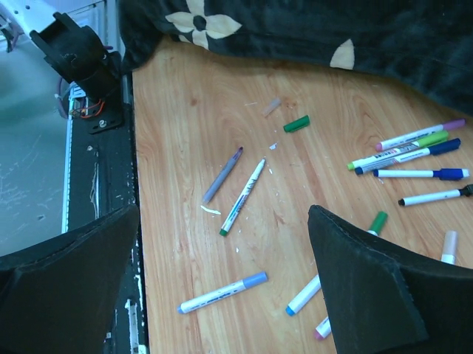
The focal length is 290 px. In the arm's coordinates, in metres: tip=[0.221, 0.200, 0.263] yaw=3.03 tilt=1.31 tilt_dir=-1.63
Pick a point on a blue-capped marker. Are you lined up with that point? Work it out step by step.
Blue-capped marker: at (451, 145)
Where the gripper would land if it went straight down: (261, 271)
Error right in the picture ≈ 0.262 m
Error up in the picture ≈ 0.156 m
Picture right, in the arm's axes = (cos(yaw), sin(yaw)) = (cos(3.03), sin(3.03)) = (-0.994, 0.111)
Picture up, in the arm's axes = (-sin(yaw), cos(yaw)) = (-0.111, -0.994)
Move = error right · picture right + error up · picture up = 0.262 · (-0.994, 0.111) + 0.156 · (-0.111, -0.994) = (-0.278, -0.126) m
New position = tip + move = (0.221, 0.200) + (-0.278, -0.126) = (-0.057, 0.074) m
Distance to move = √((-0.278)² + (-0.126)²) = 0.305 m
Lined up (within 0.02 m)? 0.305 ≥ 0.02, so no
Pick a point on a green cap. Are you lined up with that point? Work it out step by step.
Green cap: at (303, 122)
Where the gripper would land if it went straight down: (261, 271)
Error right in the picture ≈ 0.073 m
Error up in the picture ≈ 0.219 m
Picture right, in the arm's axes = (cos(yaw), sin(yaw)) = (cos(3.03), sin(3.03)) = (-0.994, 0.111)
Picture up, in the arm's axes = (-sin(yaw), cos(yaw)) = (-0.111, -0.994)
Move = error right · picture right + error up · picture up = 0.073 · (-0.994, 0.111) + 0.219 · (-0.111, -0.994) = (-0.097, -0.210) m
New position = tip + move = (0.221, 0.200) + (-0.097, -0.210) = (0.124, -0.010) m
Distance to move = √((-0.097)² + (-0.210)²) = 0.231 m
Lined up (within 0.02 m)? 0.231 ≥ 0.02, so no
